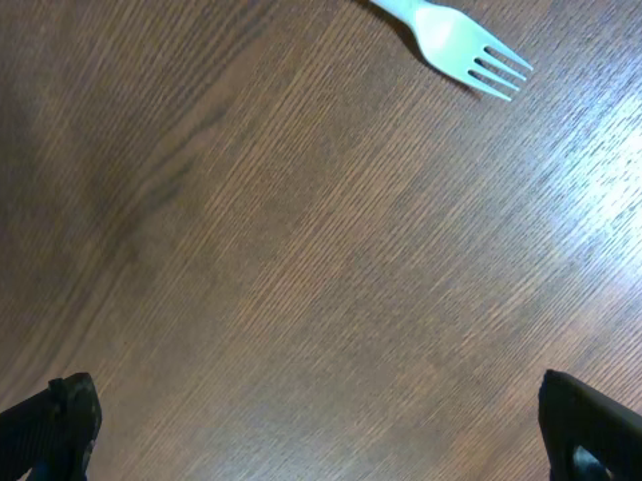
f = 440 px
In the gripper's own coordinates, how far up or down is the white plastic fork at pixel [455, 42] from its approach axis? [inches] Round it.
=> Go 3 in up.
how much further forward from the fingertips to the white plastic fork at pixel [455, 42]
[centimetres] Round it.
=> 15 cm.
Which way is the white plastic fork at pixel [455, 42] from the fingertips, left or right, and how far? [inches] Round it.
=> Estimate: 3 in to the right.
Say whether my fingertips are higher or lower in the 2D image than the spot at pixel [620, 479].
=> The fingertips are higher in the 2D image.
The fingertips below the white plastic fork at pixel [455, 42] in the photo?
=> Yes.
